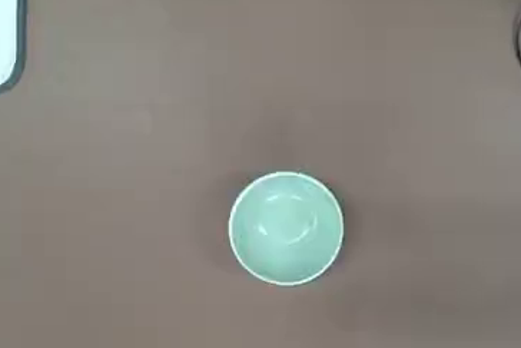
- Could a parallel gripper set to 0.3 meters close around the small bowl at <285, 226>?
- Yep
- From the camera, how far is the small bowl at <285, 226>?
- 0.621 meters
